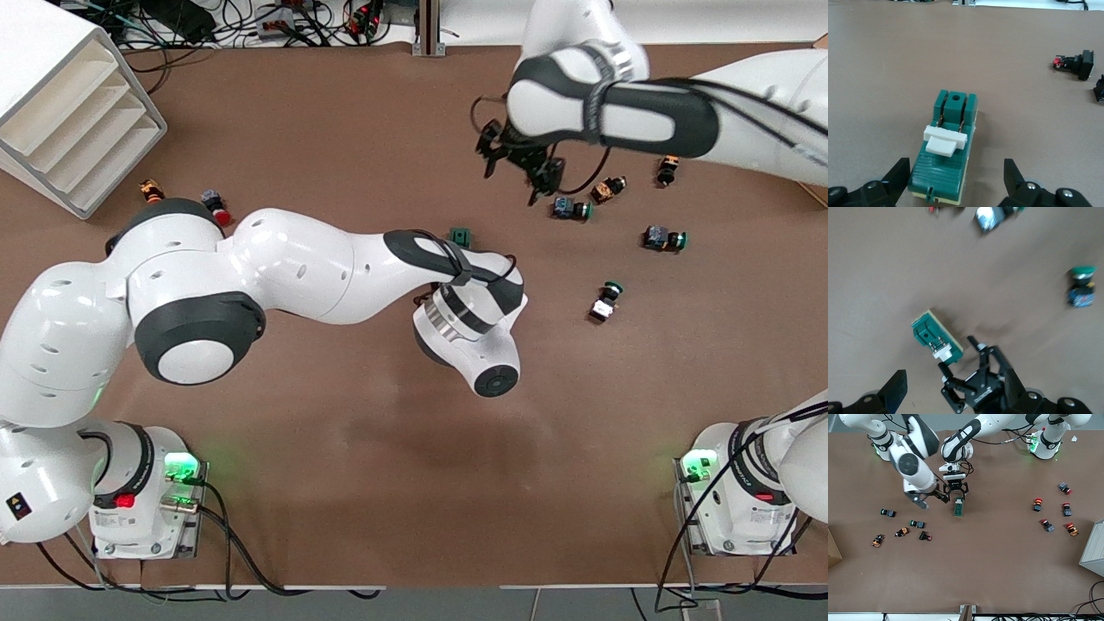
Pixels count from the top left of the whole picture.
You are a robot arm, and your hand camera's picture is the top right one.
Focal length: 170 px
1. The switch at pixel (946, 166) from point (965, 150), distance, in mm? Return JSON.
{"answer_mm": 23}
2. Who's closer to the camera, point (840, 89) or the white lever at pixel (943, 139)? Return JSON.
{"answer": "white lever at pixel (943, 139)"}
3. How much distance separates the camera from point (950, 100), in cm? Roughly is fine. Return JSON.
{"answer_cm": 18}
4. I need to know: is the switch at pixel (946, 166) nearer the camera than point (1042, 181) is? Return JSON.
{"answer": true}
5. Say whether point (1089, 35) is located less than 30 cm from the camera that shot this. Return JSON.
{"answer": false}
